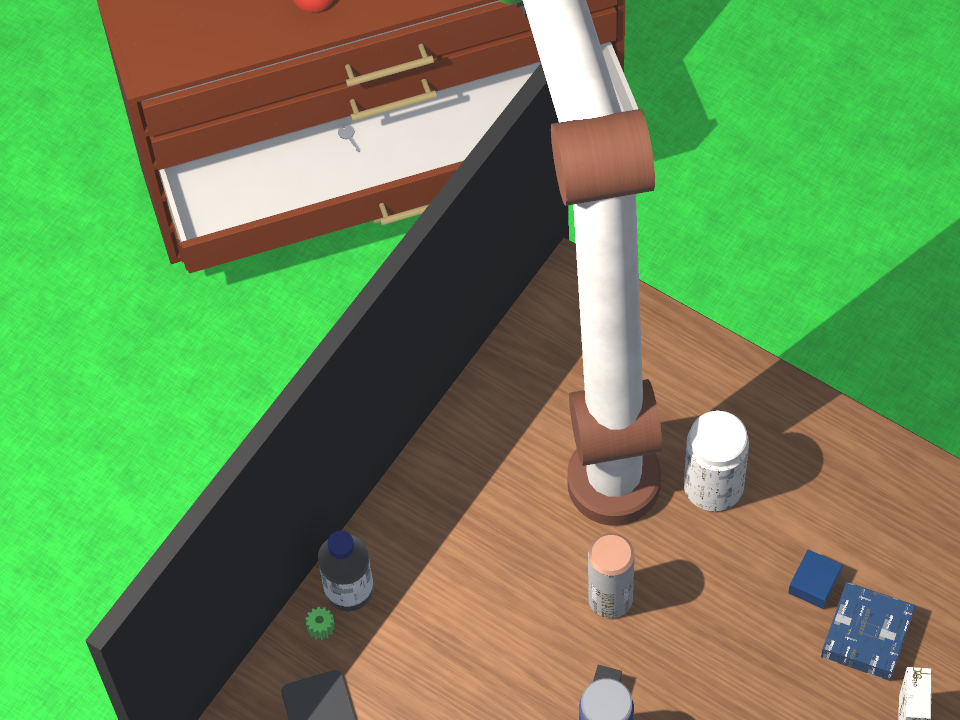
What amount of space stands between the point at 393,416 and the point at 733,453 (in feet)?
1.33

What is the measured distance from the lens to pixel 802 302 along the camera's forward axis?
4500 millimetres

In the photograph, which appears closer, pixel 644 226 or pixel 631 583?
pixel 631 583

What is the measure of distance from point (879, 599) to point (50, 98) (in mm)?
2052

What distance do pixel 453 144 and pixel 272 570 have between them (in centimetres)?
137.6

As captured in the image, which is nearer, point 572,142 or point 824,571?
point 572,142

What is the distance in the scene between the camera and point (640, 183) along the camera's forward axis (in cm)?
284.0

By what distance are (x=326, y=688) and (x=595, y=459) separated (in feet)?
1.36

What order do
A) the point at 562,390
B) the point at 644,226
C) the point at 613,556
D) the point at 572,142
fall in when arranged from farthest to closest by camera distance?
the point at 644,226 → the point at 562,390 → the point at 613,556 → the point at 572,142

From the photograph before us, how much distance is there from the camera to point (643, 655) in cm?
324.8

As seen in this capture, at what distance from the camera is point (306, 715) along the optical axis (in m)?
3.22

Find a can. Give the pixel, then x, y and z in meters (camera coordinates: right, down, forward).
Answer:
[610, 575], at (0.149, 0.246, 3.156)

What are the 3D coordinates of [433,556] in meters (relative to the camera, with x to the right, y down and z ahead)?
(-0.056, 0.235, 3.317)

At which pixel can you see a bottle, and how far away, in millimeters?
(345, 571), 3200 millimeters

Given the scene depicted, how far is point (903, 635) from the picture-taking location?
3.22 metres

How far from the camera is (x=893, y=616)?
10.596 ft

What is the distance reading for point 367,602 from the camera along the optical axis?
3.29m

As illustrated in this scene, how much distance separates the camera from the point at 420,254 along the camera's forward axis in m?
3.09

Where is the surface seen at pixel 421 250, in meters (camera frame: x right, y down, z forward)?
(-0.065, -0.122, 3.083)
